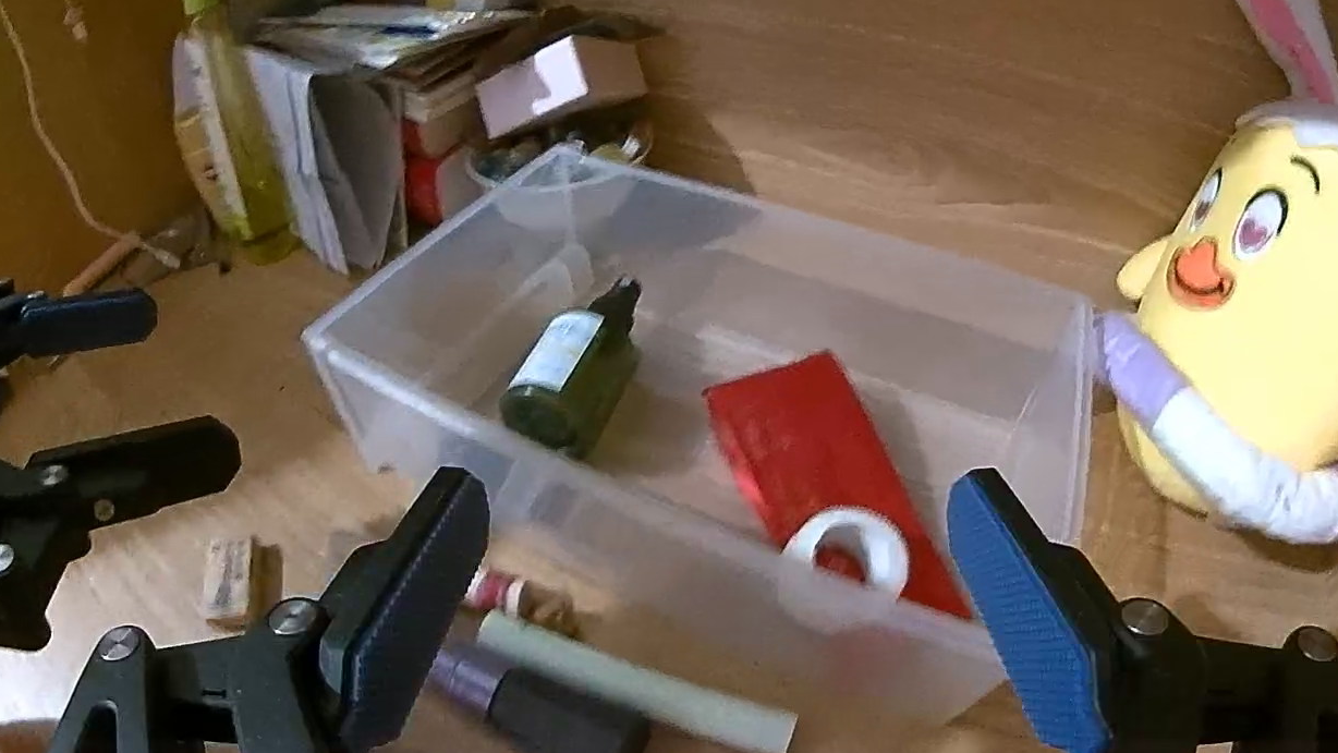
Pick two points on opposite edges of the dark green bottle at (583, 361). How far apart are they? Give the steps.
True size ≈ 4.2 cm
Edge pixels: (539, 336), (628, 387)
Size in pixels = sqrt((628 - 539)^2 + (387 - 336)^2) = 103 px
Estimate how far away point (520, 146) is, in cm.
35.3
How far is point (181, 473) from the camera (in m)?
0.112
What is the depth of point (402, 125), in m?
0.355
